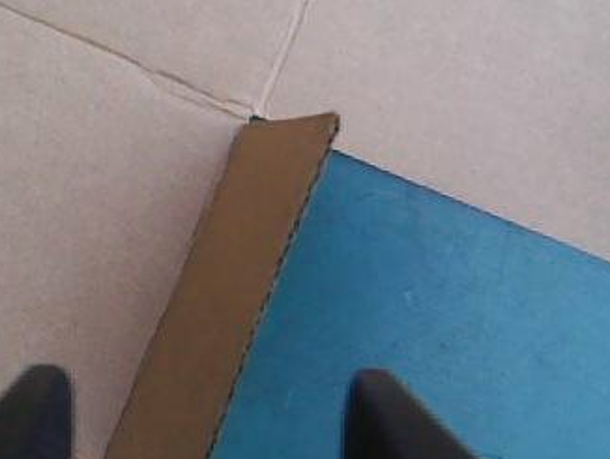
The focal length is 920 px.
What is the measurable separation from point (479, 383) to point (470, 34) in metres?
0.088

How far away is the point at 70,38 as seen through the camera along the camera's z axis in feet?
0.753

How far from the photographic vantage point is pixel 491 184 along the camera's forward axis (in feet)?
0.779

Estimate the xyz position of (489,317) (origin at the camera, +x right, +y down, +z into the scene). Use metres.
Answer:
(0.046, 0.022, 0.243)

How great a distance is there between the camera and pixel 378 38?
0.761 ft

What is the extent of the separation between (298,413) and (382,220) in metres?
0.055

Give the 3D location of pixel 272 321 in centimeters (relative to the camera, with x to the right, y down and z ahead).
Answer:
(-0.9, 2.4, 24.1)

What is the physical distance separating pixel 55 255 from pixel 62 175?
0.021 meters

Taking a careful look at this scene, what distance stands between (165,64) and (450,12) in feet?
0.235

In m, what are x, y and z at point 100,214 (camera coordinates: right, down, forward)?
(-0.053, -0.004, 0.235)

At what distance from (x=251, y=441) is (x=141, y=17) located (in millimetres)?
113

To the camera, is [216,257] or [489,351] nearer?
[216,257]

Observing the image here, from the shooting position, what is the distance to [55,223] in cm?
23.5

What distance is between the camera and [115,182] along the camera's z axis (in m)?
0.235

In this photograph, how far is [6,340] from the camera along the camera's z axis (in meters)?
0.238

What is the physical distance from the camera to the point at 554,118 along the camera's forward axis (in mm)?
236

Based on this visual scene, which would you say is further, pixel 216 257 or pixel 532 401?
pixel 532 401

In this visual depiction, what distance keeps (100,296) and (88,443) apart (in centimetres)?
3.9

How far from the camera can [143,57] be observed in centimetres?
23.1

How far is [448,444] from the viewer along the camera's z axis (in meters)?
0.101
